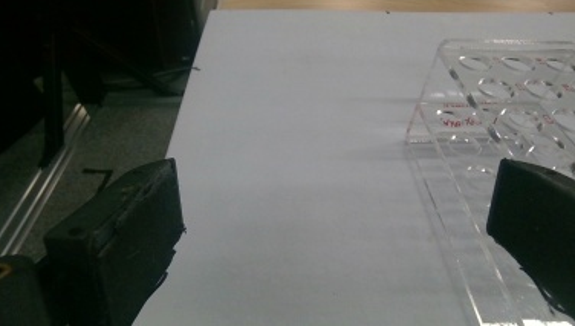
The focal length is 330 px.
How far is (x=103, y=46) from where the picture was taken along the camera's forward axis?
47.19 inches

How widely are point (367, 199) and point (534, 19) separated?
0.36 m

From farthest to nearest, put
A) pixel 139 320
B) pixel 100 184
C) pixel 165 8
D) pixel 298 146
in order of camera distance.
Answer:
pixel 165 8 > pixel 100 184 > pixel 298 146 > pixel 139 320

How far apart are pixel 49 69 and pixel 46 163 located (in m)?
0.30

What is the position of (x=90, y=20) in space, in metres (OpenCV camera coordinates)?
(-0.686, -0.497, 1.184)

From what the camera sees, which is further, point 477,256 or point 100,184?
point 100,184

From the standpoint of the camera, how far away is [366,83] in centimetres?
27.8

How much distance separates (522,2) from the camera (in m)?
0.46

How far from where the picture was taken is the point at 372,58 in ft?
1.00

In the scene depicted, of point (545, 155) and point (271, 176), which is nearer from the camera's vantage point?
point (545, 155)

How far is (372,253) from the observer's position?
172mm

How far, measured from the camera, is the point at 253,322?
149mm

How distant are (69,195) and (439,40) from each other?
3.599ft

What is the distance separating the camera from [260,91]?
0.27m

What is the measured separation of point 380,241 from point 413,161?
0.07 metres

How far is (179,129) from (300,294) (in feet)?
0.47

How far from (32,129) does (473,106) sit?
1.44 meters

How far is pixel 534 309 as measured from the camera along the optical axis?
0.15 metres

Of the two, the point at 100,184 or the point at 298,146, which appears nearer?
the point at 298,146

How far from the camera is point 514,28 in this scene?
1.176 feet

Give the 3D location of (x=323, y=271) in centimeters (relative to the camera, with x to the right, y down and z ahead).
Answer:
(1.8, 5.4, 16.5)

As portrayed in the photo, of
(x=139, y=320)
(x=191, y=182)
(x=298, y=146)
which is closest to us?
(x=139, y=320)

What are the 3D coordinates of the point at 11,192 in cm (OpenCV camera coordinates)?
(-83.1, 8.8, 102.4)
